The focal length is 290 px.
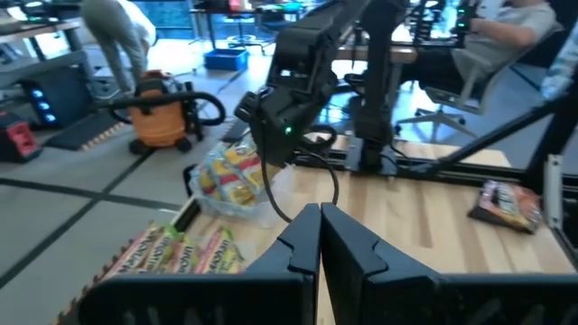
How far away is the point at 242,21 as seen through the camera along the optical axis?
14.472ft

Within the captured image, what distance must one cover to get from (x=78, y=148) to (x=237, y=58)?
2213mm

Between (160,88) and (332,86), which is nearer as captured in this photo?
(332,86)

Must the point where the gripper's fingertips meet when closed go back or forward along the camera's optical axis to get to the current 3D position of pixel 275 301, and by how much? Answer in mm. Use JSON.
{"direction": "back", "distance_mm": 74}

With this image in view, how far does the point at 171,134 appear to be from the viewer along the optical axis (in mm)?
2318

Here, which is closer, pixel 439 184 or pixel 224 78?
pixel 439 184

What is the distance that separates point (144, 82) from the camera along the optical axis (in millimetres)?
1979

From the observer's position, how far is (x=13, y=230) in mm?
1687

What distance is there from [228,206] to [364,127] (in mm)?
353

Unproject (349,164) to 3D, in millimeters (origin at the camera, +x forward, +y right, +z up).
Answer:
(764, 152, 1)

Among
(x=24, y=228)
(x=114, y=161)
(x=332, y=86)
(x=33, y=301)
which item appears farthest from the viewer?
(x=114, y=161)

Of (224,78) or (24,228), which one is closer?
(24,228)

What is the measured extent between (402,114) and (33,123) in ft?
10.60

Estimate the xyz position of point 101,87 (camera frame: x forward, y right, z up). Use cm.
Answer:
(293.4, -192.5, 79.2)

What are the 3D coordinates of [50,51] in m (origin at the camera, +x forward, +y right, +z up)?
(2.521, -2.106, 0.989)

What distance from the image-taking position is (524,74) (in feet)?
11.76

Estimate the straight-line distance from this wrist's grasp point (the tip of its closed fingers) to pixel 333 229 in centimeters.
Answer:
2.7

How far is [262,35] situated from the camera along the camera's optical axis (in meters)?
4.26

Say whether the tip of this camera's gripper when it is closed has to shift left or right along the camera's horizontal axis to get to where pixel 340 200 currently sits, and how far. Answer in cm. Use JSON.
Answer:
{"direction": "right", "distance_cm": 10.4}

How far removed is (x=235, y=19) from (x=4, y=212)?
3807mm

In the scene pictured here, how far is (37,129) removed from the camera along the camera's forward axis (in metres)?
2.49

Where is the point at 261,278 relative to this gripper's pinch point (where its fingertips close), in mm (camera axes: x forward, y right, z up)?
(-74, -14, 5)

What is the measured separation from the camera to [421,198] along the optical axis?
2.211 feet

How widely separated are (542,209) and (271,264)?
780 mm

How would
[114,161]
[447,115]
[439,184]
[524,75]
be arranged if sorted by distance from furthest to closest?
[524,75], [447,115], [114,161], [439,184]

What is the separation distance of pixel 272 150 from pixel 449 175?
0.52m

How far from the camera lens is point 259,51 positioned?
14.555 feet
